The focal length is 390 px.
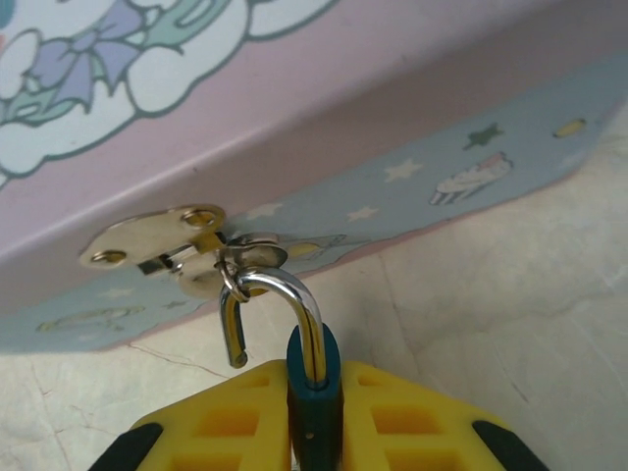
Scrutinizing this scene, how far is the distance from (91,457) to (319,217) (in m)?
0.118

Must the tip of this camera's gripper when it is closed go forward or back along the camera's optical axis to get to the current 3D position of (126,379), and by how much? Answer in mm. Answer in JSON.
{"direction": "forward", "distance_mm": 34}

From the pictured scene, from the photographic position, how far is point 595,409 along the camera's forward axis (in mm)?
85

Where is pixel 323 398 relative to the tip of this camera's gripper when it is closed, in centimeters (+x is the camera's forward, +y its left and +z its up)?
(-2.2, -0.1, 0.5)

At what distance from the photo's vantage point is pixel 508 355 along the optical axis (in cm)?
9.3

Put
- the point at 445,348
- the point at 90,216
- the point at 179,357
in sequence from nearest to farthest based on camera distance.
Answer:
the point at 90,216 < the point at 445,348 < the point at 179,357

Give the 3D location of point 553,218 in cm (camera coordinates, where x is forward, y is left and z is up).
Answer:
(9.7, -6.2, 0.5)

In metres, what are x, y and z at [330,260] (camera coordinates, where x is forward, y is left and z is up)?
(0.102, -0.006, -0.006)

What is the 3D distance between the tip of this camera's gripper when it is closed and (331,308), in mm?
23

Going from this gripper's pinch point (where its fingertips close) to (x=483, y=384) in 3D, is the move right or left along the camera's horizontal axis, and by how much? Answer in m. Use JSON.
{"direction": "right", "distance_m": 0.041}

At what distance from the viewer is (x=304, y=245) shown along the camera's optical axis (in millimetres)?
82

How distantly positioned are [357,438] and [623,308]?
0.235 ft

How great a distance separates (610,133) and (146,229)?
112mm

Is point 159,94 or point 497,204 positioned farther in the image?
point 497,204

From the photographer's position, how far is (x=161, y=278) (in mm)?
73

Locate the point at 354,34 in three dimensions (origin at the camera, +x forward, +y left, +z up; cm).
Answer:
(4.0, -0.5, 2.1)

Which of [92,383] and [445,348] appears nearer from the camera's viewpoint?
[445,348]

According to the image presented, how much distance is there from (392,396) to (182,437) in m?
0.038

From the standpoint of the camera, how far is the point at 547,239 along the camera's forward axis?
3.79 inches

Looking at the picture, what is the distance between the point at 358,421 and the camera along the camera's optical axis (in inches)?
2.54

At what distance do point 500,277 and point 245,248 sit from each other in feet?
0.220

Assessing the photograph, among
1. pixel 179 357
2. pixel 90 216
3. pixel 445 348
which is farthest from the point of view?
pixel 179 357

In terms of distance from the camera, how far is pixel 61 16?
2.44 inches

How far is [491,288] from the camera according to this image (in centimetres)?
9.8

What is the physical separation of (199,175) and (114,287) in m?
0.038

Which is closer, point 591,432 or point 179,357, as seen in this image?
point 591,432

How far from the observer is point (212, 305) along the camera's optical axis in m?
0.114
